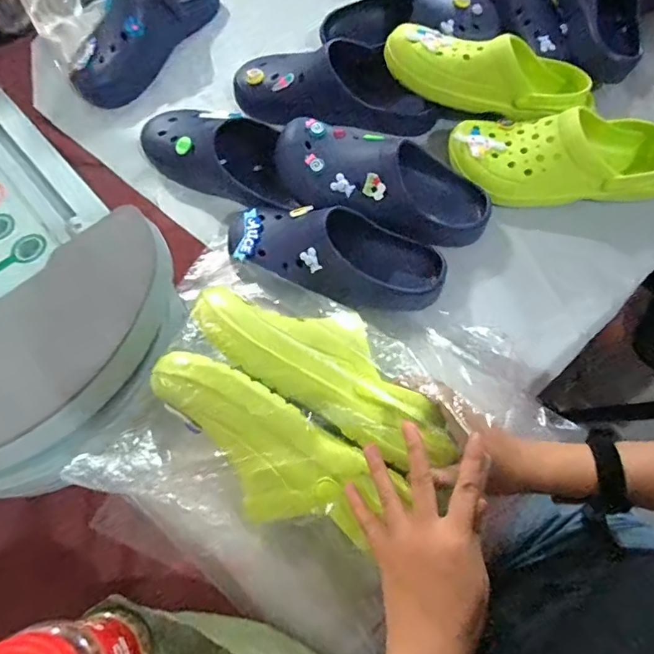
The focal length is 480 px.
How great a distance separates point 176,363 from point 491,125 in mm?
459

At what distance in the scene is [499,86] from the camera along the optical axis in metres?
0.565

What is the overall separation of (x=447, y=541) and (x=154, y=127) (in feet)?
1.974

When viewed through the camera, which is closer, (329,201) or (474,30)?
(329,201)

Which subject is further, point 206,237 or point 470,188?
point 206,237

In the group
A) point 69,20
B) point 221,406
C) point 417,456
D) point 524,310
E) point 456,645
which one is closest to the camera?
point 456,645

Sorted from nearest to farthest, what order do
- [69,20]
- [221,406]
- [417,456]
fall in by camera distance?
[417,456]
[221,406]
[69,20]

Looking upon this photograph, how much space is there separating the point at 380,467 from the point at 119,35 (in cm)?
69.4

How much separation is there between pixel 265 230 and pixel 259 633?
39.4 cm

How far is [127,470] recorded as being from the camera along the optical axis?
43.9 centimetres

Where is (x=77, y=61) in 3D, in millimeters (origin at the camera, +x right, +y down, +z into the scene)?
(-344, -374, 705)

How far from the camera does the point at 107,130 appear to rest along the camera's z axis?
71.0 cm

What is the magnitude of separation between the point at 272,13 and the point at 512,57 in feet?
1.501

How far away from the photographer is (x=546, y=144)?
21.42 inches

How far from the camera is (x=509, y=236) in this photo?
57.4 centimetres

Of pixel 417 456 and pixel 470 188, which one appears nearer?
pixel 417 456

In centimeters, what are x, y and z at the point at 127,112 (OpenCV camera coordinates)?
(-28.2, -31.0, 72.0)

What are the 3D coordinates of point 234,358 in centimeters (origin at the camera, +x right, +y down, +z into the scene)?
(-8.1, 2.8, 45.4)

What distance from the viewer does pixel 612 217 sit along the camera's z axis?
0.558 m

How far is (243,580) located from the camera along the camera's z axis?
0.469 meters

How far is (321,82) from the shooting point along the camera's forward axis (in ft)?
2.054

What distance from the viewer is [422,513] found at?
0.358 metres
